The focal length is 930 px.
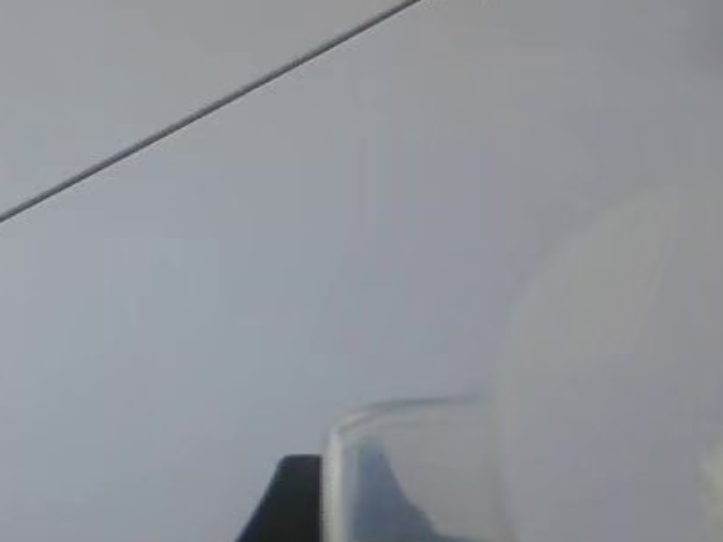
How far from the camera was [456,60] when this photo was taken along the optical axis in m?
0.358

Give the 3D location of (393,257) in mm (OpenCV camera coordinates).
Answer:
(12, -5, 341)

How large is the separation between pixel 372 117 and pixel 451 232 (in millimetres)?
54

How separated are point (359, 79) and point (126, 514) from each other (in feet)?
0.599

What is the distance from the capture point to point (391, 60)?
0.359 metres

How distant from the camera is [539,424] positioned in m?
0.322

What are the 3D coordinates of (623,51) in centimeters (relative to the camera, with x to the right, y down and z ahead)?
(9.9, -8.2, 35.4)

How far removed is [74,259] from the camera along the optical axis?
348mm

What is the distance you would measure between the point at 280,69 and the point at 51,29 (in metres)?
0.092

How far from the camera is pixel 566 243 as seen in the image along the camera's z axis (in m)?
0.339

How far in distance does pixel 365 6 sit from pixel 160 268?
0.129 meters

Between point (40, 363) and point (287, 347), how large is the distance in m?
0.092

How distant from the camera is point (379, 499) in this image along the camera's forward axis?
0.103 m

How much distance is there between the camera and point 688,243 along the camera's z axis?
1.091 ft

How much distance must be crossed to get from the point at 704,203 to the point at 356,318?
13.2cm

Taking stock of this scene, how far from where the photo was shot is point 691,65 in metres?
0.351

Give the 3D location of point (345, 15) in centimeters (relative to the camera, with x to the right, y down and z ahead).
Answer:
(-0.6, -10.0, 36.5)

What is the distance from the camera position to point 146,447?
329mm
